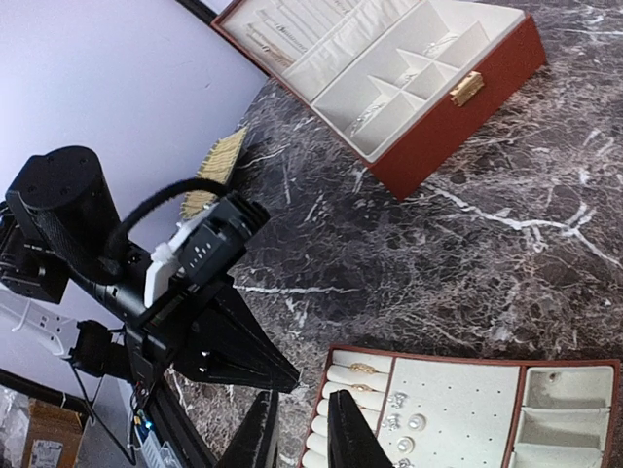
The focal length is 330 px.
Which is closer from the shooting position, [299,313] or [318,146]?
[299,313]

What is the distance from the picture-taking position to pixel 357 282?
30.6cm

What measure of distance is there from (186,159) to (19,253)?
59.9cm

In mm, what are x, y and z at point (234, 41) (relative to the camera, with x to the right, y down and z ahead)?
(-85, -242, 365)

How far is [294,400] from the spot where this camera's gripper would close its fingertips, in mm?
218

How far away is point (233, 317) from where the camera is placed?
211 mm

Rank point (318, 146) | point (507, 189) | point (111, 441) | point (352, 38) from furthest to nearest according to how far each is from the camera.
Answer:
point (111, 441)
point (318, 146)
point (352, 38)
point (507, 189)

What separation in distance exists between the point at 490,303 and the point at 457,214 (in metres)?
0.09

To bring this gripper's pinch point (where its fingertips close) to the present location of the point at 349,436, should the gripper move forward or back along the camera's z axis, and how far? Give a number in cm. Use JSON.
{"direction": "back", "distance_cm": 2.7}

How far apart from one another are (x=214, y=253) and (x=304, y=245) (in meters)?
0.22

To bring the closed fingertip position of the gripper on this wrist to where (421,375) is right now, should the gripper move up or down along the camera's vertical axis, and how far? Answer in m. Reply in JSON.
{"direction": "down", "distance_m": 0.042}

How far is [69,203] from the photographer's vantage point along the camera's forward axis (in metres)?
0.16

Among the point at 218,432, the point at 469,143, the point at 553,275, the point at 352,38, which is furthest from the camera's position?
the point at 352,38

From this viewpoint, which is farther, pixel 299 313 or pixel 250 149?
pixel 250 149

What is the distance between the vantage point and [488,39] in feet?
1.01

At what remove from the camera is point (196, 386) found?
1.315ft

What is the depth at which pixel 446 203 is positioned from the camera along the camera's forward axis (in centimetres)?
27.5

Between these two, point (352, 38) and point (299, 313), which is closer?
point (299, 313)

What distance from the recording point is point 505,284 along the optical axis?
0.21m

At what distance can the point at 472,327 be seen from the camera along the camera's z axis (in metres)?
0.21

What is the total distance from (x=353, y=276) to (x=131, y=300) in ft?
0.65

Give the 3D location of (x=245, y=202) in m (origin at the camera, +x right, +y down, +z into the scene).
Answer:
(-0.028, -0.016, 0.165)

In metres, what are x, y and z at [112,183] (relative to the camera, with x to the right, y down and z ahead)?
(-0.424, -0.113, 0.659)

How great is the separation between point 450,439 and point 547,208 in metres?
0.18

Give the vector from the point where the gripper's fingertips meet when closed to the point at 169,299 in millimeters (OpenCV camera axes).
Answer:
(-83, -11, 102)

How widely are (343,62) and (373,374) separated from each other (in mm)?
363

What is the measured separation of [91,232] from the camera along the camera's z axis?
0.18m
